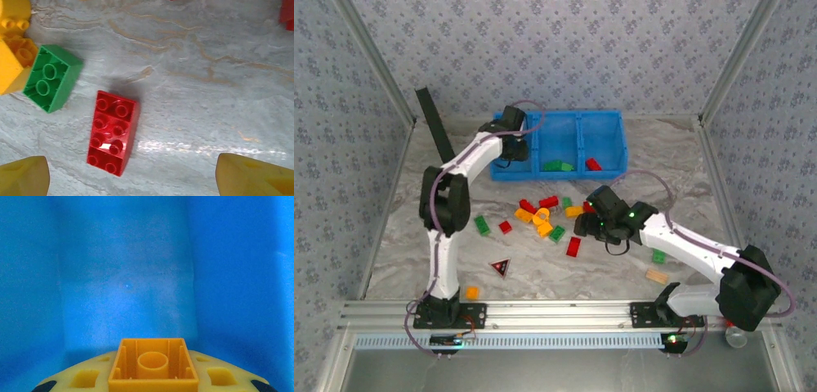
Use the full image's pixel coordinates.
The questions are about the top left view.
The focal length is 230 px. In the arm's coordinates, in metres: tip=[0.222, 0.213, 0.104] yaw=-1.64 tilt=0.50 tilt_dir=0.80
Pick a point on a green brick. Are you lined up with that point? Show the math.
Green brick: at (51, 77)
Where the gripper would land: (177, 111)
Gap right in the picture ≈ -0.096 m
Gap up in the picture ≈ 0.026 m
Picture right, in the arm's axes = (cos(yaw), sin(yaw)) = (cos(-1.64), sin(-1.64)) = (-0.069, -0.998)
Picture up, in the arm's axes = (-sin(yaw), cos(yaw)) = (0.998, -0.069)
Move = gap right × picture right + gap up × picture up = -0.096 × (-0.069, -0.998) + 0.026 × (0.998, -0.069) = (0.033, 0.094) m
Goal = tip + move = (0.222, 0.213) + (0.033, 0.094) = (0.255, 0.307) m
Distance to move = √(0.033² + 0.094²) = 0.100 m
Lined up (within 0.02 m)? 0.100 ≥ 0.02, so no
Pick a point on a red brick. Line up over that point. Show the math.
Red brick: at (113, 132)
Where the gripper would land: (177, 111)
Gap right in the picture ≈ -0.045 m
Gap up in the picture ≈ -0.014 m
Picture right, in the arm's axes = (cos(yaw), sin(yaw)) = (cos(-1.64), sin(-1.64)) = (-0.069, -0.998)
Picture up, in the arm's axes = (-sin(yaw), cos(yaw)) = (0.998, -0.069)
Move = gap right × picture right + gap up × picture up = -0.045 × (-0.069, -0.998) + (-0.014) × (0.998, -0.069) = (-0.011, 0.046) m
Goal = tip + move = (0.222, 0.213) + (-0.011, 0.046) = (0.211, 0.259) m
Distance to move = √((-0.011)² + 0.046²) = 0.047 m
Lined up before moving (within 0.02 m)? 0.047 ≥ 0.02, so no
